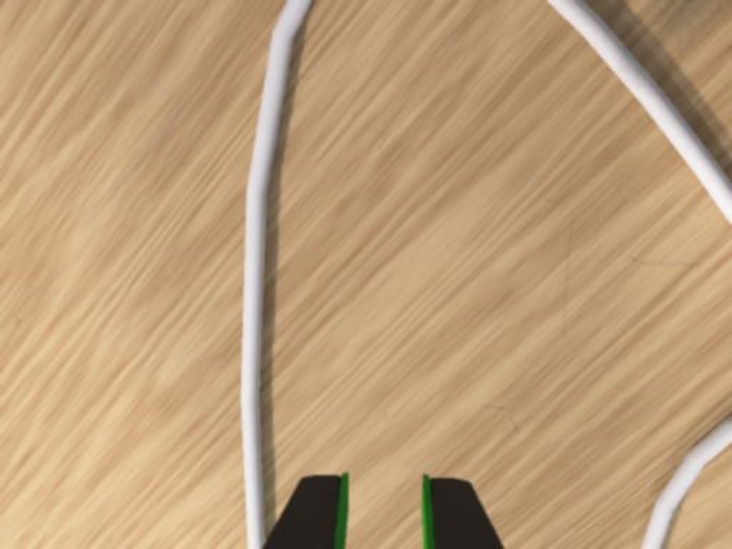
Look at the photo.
Q1. Quick one: depth of the spot at pixel (x=336, y=338)?
A1. about 16.8 centimeters

Q2. Find the distance between the spot at pixel (x=198, y=22) and the camera.
A2. about 14.6 centimeters

Q3. What is the direct line distance between the spot at pixel (x=336, y=338) and the spot at pixel (x=198, y=22)?
A3. about 7.4 centimeters

